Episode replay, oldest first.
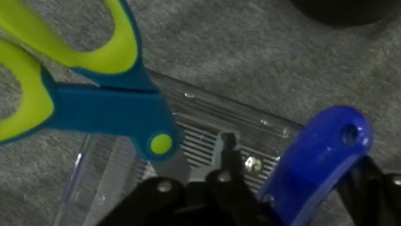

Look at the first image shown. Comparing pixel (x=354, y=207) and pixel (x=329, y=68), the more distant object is pixel (x=329, y=68).
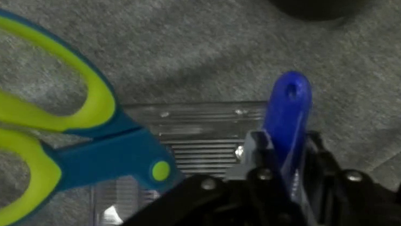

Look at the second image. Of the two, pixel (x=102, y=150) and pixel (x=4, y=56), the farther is pixel (x=4, y=56).
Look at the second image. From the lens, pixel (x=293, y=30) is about 10 inches away.
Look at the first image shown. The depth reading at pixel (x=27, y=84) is 5 inches.
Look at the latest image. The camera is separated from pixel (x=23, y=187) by 10 inches.
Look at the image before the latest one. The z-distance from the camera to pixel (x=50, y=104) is 6 inches.
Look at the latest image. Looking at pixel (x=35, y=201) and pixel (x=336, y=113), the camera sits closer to pixel (x=35, y=201).
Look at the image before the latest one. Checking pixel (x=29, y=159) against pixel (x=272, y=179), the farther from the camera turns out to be pixel (x=29, y=159).
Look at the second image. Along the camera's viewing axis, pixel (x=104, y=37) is 11 inches out.
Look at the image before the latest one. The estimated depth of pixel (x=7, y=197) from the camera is 10 inches.
